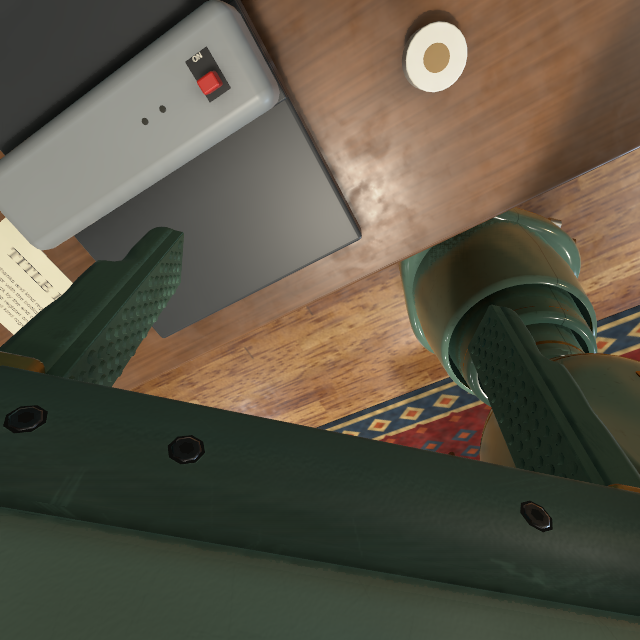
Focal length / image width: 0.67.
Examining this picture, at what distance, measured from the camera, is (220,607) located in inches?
1.70

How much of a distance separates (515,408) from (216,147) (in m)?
0.423

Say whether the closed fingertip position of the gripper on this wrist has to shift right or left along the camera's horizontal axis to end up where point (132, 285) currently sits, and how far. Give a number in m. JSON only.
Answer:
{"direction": "left", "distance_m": 0.053}

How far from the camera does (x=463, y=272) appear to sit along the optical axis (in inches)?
36.24

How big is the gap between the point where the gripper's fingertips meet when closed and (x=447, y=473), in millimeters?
94

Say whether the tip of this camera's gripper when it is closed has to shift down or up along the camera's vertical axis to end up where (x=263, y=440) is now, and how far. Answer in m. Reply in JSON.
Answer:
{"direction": "down", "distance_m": 0.027}

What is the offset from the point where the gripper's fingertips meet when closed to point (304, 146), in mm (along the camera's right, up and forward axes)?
(-21, 170, 297)

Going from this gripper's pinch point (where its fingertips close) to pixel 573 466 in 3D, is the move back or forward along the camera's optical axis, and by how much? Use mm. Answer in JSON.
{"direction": "back", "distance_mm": 57}

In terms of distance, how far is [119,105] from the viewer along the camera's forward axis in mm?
375

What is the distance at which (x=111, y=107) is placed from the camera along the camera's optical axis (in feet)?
1.233

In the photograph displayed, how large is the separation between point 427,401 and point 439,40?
4.699 ft

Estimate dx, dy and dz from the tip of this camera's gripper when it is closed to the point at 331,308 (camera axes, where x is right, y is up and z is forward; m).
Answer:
(0.034, 0.030, 1.340)

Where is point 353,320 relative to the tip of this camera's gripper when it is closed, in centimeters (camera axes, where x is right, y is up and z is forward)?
(11.1, -1.1, 136.0)

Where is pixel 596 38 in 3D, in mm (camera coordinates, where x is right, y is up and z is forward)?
(264, 268, 415)

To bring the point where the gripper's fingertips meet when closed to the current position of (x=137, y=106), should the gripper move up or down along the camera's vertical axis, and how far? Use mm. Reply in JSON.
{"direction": "up", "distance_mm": 174}

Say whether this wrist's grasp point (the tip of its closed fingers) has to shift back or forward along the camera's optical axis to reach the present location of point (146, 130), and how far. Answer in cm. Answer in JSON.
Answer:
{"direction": "forward", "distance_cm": 23.1}

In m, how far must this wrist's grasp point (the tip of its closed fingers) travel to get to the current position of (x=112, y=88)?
0.339

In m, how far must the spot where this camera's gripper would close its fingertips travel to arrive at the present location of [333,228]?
0.353

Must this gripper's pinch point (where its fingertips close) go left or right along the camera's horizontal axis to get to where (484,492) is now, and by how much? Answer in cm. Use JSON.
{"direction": "right", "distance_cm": 1.9}
